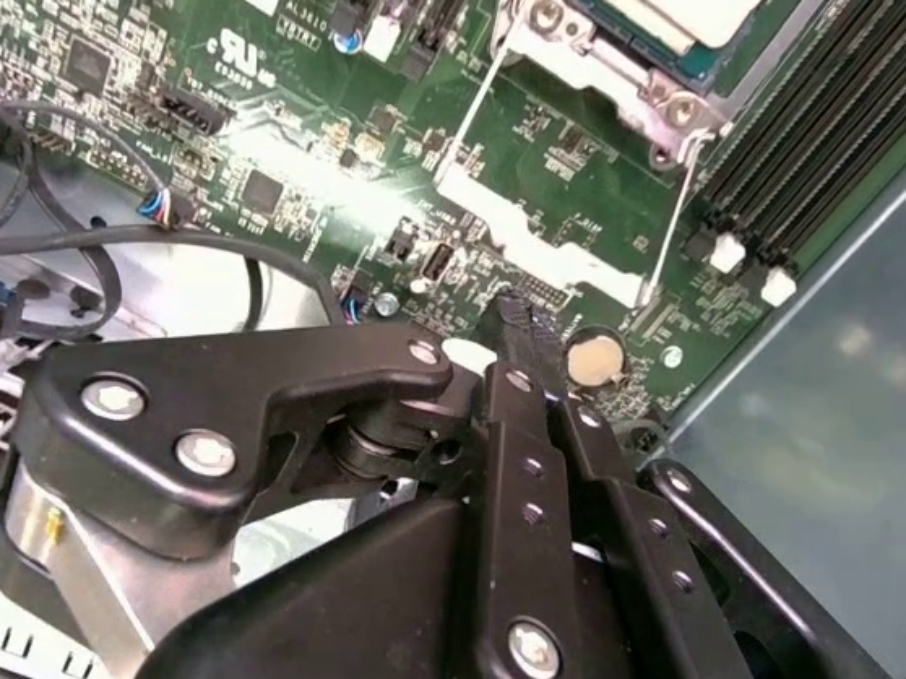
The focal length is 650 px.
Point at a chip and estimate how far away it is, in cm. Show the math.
Pixel: (86, 69)
Opposite edges: (81, 89), (93, 47)
Apparent size = sqrt((93 - 81)^2 + (89 - 47)^2) = 44 px
Actual size ≈ 1.3 cm
Depth = focal length * actual size / apparent size = 650 * 1.3 / 44 = 19.2 cm
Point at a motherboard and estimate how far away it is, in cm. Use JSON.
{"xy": [643, 166], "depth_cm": 19.4}
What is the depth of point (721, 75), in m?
0.179
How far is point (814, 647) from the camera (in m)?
0.093
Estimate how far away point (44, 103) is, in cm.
19.1
